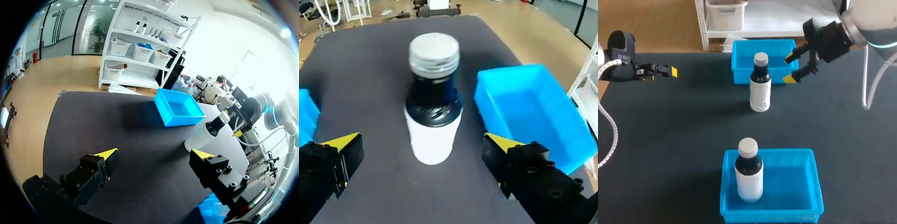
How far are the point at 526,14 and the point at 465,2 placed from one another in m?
1.251

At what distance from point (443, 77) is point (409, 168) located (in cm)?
18.2

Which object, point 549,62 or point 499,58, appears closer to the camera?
point 499,58

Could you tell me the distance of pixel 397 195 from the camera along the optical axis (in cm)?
22.8

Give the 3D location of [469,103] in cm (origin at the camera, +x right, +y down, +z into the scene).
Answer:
(4.4, -1.8, 34.8)

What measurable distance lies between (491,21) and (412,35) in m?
2.214

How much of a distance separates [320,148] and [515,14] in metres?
3.289

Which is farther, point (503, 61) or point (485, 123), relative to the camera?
point (503, 61)

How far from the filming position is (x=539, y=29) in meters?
2.226

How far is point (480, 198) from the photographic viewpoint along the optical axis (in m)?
0.237

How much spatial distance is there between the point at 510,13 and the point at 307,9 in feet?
11.188

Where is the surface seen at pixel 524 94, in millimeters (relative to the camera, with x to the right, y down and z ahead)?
(174, -34, 355)

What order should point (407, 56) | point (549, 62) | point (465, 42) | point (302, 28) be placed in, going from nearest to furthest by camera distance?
point (407, 56) → point (465, 42) → point (549, 62) → point (302, 28)

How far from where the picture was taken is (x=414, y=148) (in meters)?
0.242

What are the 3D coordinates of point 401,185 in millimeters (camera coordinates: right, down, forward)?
(-69, 119, 238)

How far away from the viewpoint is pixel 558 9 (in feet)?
8.155

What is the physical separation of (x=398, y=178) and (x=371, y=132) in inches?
4.01

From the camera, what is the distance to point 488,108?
286 mm

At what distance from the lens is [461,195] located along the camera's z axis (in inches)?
9.44

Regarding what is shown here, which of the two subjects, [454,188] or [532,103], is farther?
[532,103]

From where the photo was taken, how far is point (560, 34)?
7.238 ft

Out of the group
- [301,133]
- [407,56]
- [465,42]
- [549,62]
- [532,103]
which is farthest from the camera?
[549,62]

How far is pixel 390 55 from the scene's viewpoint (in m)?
0.425
